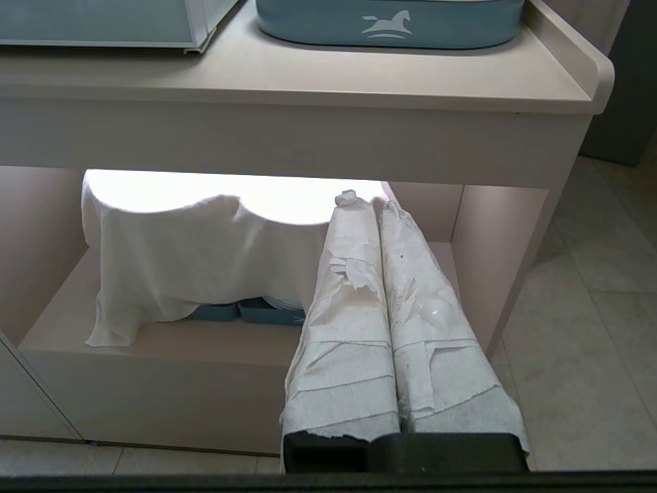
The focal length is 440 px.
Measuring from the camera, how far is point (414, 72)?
1.537 feet

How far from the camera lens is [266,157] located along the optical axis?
0.497 meters

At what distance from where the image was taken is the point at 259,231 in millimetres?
690

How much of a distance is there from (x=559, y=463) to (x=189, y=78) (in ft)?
3.665

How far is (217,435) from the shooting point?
0.972m

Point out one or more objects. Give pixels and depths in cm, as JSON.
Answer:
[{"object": "white cloth", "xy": [186, 260], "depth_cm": 74.6}]

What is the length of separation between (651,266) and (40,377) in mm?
1760

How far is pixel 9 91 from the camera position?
45.6 cm

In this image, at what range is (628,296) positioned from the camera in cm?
137.6

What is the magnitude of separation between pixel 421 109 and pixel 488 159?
0.097 meters

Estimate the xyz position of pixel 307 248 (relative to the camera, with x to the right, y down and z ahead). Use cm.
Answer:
(-3.2, 0.2, 68.4)

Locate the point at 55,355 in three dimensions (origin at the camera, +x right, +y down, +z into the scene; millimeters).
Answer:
(-491, 197, 809)

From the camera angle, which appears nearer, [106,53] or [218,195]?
[106,53]

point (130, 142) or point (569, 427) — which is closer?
point (130, 142)

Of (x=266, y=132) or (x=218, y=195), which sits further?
(x=218, y=195)

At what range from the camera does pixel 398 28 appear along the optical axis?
0.508 m

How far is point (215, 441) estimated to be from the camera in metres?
0.994

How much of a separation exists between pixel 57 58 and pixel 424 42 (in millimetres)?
411
